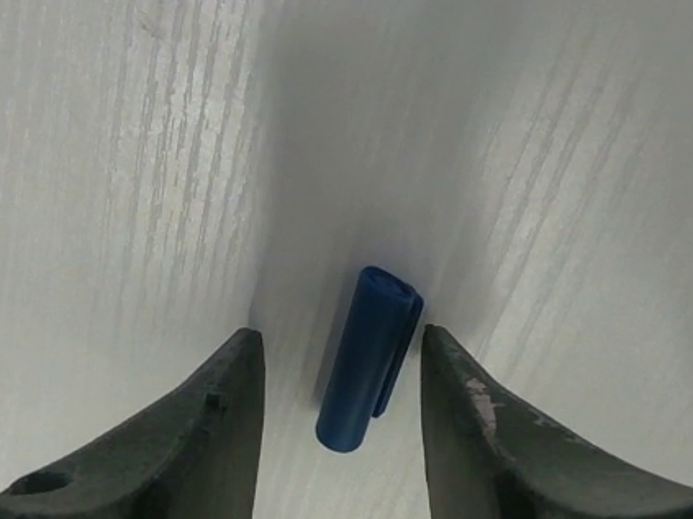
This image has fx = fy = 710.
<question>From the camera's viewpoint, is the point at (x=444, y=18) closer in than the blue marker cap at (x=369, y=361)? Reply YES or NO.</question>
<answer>YES.</answer>
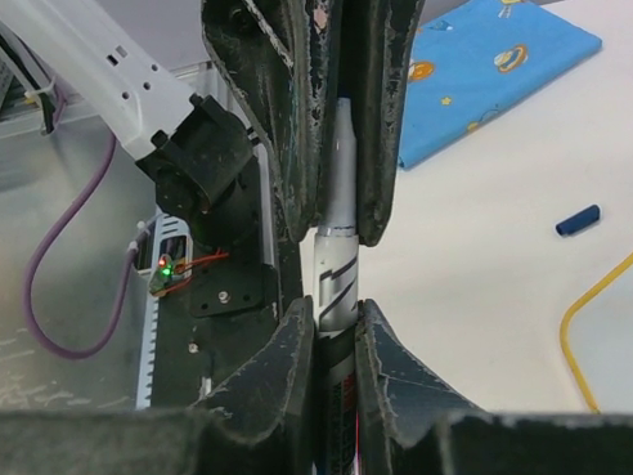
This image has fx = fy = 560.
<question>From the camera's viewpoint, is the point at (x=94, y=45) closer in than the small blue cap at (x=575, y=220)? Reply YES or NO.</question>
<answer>YES.</answer>
